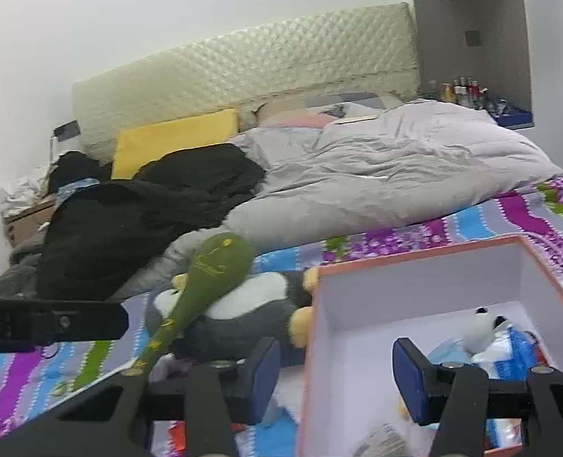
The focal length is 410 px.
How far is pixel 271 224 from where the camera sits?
0.834m

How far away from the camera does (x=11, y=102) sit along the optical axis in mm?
1889

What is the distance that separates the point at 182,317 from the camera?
0.582m

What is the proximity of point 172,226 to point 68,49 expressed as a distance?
170.9 cm

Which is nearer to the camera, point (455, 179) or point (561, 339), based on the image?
point (561, 339)

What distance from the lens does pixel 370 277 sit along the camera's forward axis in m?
0.577

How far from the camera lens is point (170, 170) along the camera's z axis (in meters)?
1.131

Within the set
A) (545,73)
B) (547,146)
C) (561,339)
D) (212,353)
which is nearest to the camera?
(561,339)

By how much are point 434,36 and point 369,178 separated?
4.715 ft

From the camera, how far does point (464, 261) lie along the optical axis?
548 mm

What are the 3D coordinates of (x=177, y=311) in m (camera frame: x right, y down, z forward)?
(-0.156, 0.120, 0.587)

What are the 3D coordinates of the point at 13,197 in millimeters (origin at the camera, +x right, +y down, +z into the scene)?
(-1385, -173, 1773)

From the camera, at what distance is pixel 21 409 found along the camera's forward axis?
0.589m

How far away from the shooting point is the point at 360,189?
85.9 centimetres

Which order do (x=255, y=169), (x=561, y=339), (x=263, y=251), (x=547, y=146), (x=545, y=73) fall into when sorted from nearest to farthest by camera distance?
(x=561, y=339)
(x=263, y=251)
(x=255, y=169)
(x=545, y=73)
(x=547, y=146)

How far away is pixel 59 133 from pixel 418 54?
2.012 metres

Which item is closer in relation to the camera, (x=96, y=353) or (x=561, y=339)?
(x=561, y=339)

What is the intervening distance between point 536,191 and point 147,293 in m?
0.896

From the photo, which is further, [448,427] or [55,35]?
[55,35]

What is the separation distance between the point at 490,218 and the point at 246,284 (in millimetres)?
529

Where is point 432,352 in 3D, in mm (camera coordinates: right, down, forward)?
(204, 169, 514)

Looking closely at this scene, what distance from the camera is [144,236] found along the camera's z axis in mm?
822

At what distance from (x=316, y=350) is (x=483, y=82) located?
2.094m
